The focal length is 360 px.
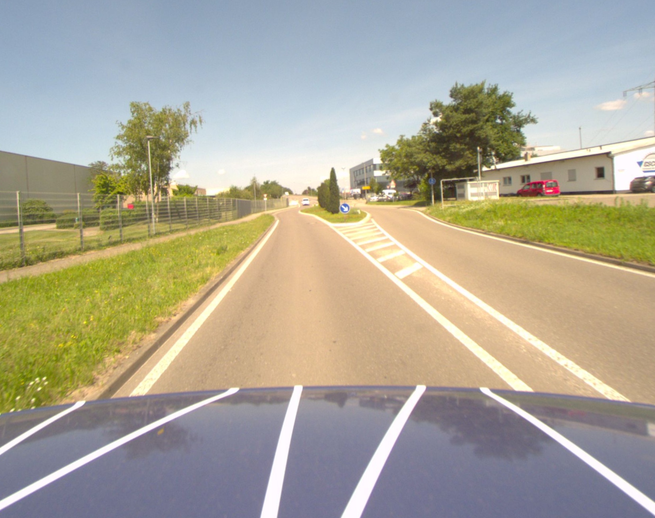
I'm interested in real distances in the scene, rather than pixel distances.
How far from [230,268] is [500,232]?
29.6ft

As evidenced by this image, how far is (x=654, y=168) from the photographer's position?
37.1 metres

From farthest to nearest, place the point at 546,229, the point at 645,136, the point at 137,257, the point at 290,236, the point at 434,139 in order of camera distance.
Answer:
the point at 645,136 > the point at 434,139 > the point at 290,236 > the point at 546,229 > the point at 137,257

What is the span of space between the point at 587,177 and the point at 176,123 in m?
41.3

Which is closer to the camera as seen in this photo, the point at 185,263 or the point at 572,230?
the point at 185,263

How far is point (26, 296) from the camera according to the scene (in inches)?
247

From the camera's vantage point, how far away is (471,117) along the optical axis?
103 feet

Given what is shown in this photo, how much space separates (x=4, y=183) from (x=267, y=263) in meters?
67.0

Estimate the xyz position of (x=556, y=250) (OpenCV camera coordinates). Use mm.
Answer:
(5522, -281, 9390)

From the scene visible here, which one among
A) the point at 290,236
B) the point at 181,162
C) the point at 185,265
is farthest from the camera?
the point at 181,162

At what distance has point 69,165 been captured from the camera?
230 feet

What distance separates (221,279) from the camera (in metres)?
7.57

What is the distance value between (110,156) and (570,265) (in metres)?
24.1

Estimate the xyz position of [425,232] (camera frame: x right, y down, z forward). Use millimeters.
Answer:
(3995, -1181, 15549)

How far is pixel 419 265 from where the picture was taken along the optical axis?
346 inches

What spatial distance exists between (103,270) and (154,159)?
14.8 metres

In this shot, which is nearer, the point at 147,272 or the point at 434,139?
the point at 147,272

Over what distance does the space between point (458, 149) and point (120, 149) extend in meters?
27.6

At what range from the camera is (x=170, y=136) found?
844 inches

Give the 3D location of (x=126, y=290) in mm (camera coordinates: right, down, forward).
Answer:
(-3784, 590, 6662)

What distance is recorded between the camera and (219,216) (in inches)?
1135

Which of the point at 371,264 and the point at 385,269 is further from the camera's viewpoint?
the point at 371,264

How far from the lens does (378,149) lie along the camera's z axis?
59.8 m
